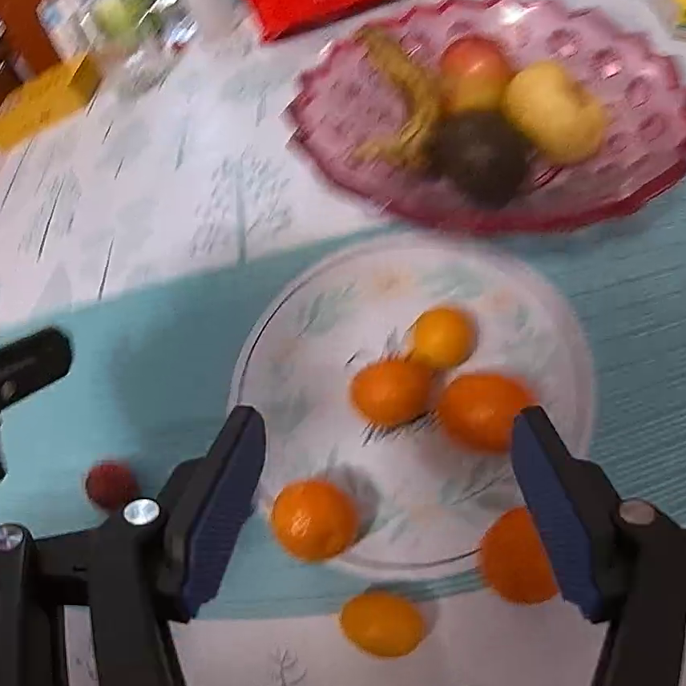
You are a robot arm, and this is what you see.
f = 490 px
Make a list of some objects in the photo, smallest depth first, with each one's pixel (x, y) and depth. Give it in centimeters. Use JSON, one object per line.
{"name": "orange fruit", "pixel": [514, 562], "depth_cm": 17.1}
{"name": "orange fruit", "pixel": [382, 624], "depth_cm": 17.2}
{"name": "orange fruit", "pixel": [314, 520], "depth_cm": 19.4}
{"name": "orange fruit", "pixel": [478, 410], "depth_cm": 20.8}
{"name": "white round plate", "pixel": [426, 502], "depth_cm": 22.4}
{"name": "orange fruit", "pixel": [389, 392], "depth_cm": 22.7}
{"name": "dark red fruit", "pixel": [110, 486], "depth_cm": 22.7}
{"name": "orange fruit", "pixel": [442, 337], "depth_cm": 24.4}
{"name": "yellow pear", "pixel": [564, 121], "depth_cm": 27.7}
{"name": "dark avocado", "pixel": [482, 155], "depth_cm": 27.9}
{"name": "red apple", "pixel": [476, 73], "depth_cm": 32.0}

